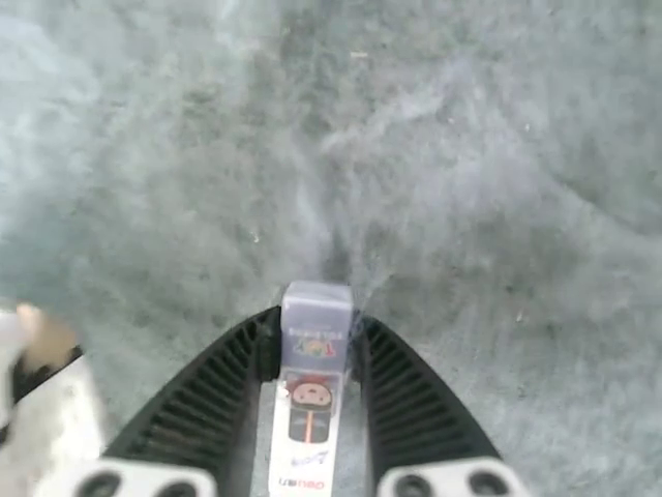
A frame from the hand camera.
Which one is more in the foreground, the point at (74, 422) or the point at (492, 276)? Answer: the point at (492, 276)
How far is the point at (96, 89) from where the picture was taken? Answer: around 15.2 cm
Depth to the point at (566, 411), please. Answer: around 16.0 cm
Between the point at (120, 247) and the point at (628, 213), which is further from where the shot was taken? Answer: the point at (120, 247)
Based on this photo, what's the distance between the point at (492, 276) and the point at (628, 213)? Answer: around 4.4 cm
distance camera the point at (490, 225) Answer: around 14.8 cm
